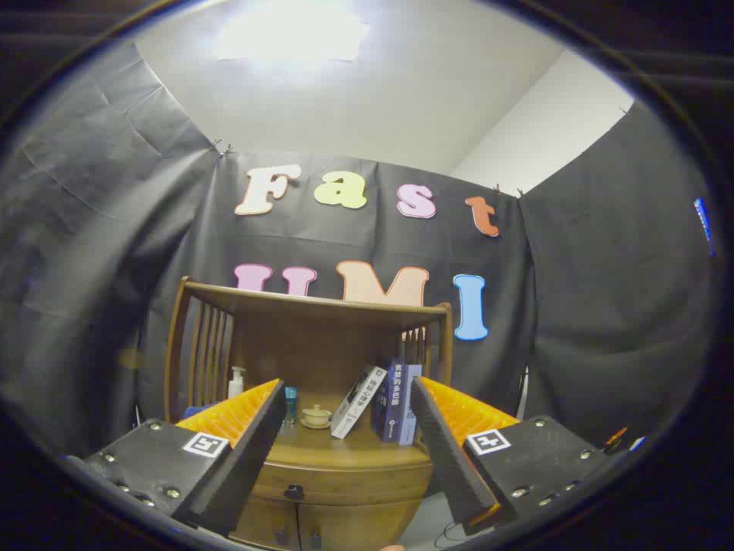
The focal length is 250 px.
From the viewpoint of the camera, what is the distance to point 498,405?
33.70 inches

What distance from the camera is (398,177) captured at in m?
1.180

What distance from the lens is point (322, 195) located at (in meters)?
1.021

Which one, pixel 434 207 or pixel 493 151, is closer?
pixel 434 207

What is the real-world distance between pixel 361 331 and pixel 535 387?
0.918 m

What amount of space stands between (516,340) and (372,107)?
2216mm

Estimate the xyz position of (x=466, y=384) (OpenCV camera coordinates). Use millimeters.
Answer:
(388, 473, 824)

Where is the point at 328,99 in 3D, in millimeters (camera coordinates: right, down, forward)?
(-290, -1716, 1579)

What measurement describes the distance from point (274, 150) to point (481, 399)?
1.716m

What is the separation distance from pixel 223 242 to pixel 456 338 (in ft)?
3.265

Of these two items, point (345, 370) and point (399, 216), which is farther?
point (399, 216)

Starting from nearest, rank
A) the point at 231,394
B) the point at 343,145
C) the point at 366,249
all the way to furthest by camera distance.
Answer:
1. the point at 231,394
2. the point at 366,249
3. the point at 343,145

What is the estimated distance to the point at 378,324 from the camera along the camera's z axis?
666 millimetres

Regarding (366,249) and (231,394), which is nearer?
(231,394)

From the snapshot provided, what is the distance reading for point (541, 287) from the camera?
3.413 feet

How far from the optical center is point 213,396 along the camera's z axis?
51.4 centimetres

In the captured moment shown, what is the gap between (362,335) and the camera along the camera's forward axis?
78.2cm

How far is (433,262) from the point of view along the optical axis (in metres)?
0.993

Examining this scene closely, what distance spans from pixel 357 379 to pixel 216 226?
0.853m

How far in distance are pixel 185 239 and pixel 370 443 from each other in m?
1.042

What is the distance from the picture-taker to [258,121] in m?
1.695

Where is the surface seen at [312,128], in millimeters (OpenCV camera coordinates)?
(-471, -1555, 1876)

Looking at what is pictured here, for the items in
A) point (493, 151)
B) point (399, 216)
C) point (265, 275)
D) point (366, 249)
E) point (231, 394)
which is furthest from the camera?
point (493, 151)
